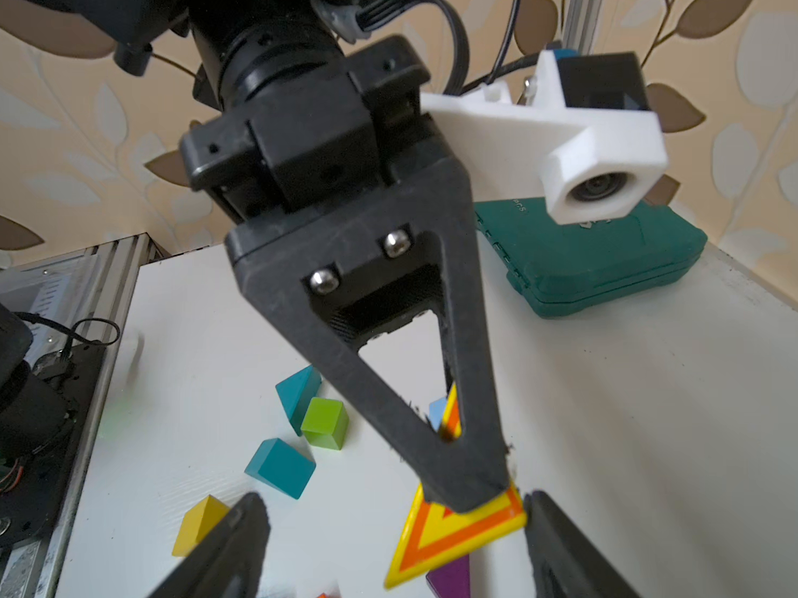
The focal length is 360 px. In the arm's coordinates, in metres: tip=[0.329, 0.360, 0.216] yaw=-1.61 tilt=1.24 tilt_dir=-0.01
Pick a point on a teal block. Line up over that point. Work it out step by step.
Teal block: at (279, 466)
Going straight down, the gripper lands at: (395, 535)
Offset right in the image ≈ -0.107 m
Offset up in the image ≈ 0.090 m
Image right, in the arm's axes = (cos(yaw), sin(yaw)) = (cos(-1.61), sin(-1.61)) = (-0.039, -0.999)
Image up, in the arm's axes = (-sin(yaw), cos(yaw)) = (0.999, -0.039)
Move = offset right · image right + offset up · image up = -0.107 · (-0.039, -0.999) + 0.090 · (0.999, -0.039) = (0.094, 0.103) m
New position = tip + move = (0.329, 0.360) + (0.094, 0.103) = (0.423, 0.463) m
Length of the move = √(0.094² + 0.103²) = 0.139 m
Lined up before moving (within 0.02 m)? 0.139 ≥ 0.02, so no
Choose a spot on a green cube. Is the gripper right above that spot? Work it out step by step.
Green cube: at (326, 421)
Going straight down, the gripper lands at: (395, 535)
Offset right in the image ≈ -0.070 m
Offset up in the image ≈ 0.121 m
Image right, in the arm's axes = (cos(yaw), sin(yaw)) = (cos(-1.61), sin(-1.61)) = (-0.039, -0.999)
Image up, in the arm's axes = (-sin(yaw), cos(yaw)) = (0.999, -0.039)
Move = offset right · image right + offset up · image up = -0.070 · (-0.039, -0.999) + 0.121 · (0.999, -0.039) = (0.124, 0.065) m
New position = tip + move = (0.329, 0.360) + (0.124, 0.065) = (0.453, 0.425) m
Length of the move = √(0.124² + 0.065²) = 0.140 m
Lined up (within 0.02 m)? 0.140 ≥ 0.02, so no
